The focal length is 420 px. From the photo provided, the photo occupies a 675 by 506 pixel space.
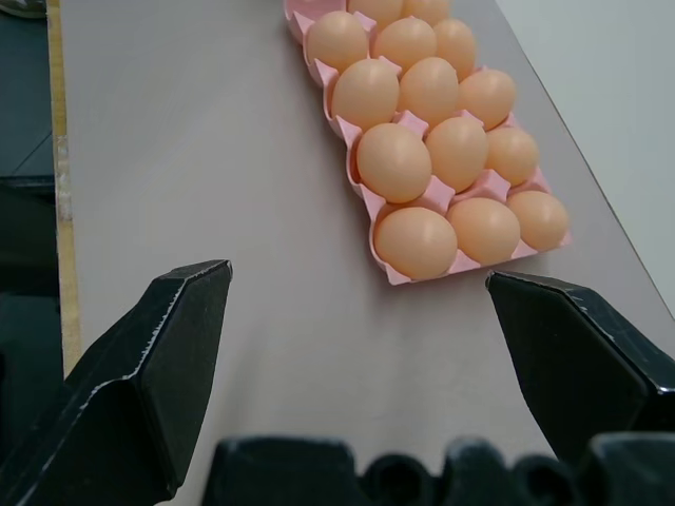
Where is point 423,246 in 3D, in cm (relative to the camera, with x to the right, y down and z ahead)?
(4.7, -0.3, 21.5)

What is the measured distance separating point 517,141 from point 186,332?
247 millimetres

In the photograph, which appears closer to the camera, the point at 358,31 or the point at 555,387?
the point at 555,387

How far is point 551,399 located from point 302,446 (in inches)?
2.03

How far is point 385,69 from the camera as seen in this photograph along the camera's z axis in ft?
0.794

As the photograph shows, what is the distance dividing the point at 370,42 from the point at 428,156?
10.5 cm

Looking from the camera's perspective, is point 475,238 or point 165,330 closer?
point 165,330

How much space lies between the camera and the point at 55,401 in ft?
0.176

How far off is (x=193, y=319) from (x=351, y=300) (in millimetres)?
166

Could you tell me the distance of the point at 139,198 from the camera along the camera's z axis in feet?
0.792

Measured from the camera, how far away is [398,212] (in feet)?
0.755

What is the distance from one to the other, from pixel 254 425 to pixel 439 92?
0.215 meters

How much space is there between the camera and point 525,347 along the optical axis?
0.284 feet

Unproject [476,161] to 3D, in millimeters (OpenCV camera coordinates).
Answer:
(85, -54, 245)

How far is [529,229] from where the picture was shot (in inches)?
9.84

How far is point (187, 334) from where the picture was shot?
7.3 centimetres

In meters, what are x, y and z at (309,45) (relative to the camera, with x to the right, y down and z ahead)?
(-0.014, -0.135, 0.270)

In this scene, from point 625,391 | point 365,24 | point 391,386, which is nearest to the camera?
point 625,391

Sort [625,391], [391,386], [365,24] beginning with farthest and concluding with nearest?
[365,24]
[391,386]
[625,391]

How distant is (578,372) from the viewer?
0.229 ft

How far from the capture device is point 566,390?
0.238 feet

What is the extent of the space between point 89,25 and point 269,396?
0.283 m
